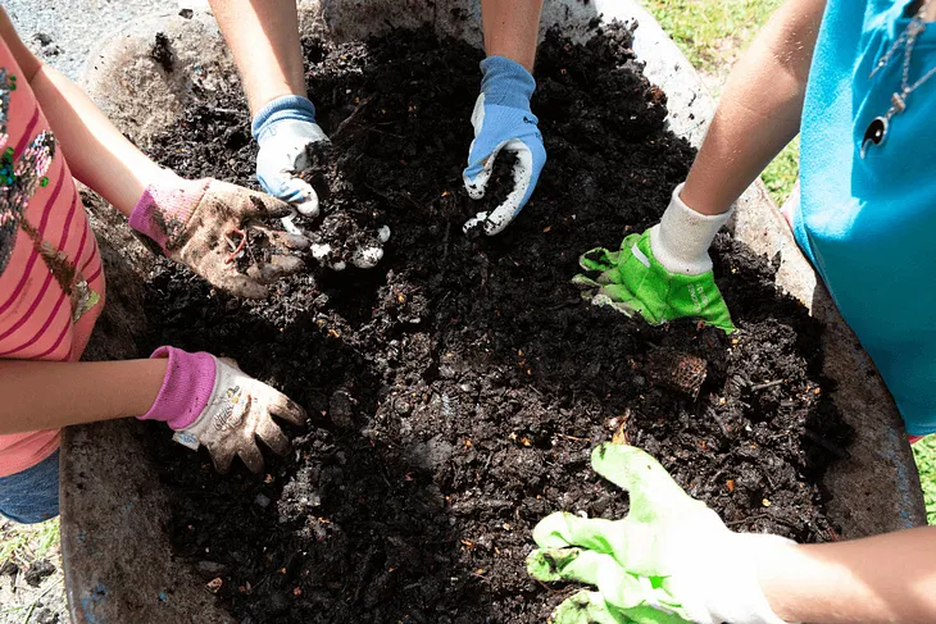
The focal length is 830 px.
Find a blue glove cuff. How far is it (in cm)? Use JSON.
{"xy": [281, 113], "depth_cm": 87.6}
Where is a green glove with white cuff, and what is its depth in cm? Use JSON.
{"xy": [660, 270], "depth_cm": 85.7}
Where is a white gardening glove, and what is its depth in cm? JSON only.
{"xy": [221, 409], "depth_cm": 76.1}
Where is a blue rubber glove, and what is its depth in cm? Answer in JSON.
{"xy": [507, 135], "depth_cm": 87.9}
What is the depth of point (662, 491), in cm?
75.0
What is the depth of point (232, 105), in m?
0.99
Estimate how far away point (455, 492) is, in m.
0.79
